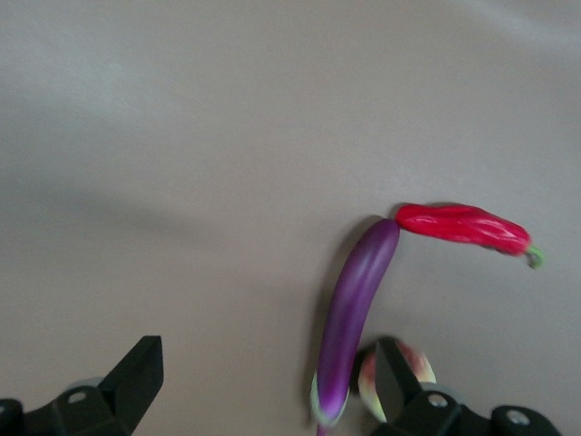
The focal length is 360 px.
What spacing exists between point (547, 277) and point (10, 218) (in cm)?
56.7

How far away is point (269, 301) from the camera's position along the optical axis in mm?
384

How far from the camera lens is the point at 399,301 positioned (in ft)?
1.30

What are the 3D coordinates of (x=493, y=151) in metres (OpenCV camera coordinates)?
(0.211, -0.069, 0.375)

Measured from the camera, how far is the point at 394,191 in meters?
0.38

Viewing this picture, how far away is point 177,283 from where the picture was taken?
1.222 ft

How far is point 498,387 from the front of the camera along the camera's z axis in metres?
0.42

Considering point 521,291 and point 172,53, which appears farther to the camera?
point 521,291

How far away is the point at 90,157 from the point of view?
0.35 m

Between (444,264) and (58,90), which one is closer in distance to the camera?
(58,90)

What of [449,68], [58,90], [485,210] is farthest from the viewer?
[485,210]

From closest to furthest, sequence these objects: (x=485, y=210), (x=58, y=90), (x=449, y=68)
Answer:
1. (x=58, y=90)
2. (x=449, y=68)
3. (x=485, y=210)

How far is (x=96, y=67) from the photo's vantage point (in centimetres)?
33.4

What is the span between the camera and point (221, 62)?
342mm

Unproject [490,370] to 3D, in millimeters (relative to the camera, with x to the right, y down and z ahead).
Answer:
(233, 178, 417)

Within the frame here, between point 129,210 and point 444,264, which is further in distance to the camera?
point 444,264

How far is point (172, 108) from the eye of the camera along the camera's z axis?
0.34 metres

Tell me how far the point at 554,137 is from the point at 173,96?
1.279 ft

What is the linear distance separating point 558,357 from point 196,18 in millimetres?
539

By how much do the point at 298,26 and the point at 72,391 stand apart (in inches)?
13.29

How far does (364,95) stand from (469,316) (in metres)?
0.27

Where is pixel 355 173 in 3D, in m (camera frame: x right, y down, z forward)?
(0.066, -0.045, 0.369)

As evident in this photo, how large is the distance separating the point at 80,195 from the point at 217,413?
0.899 ft
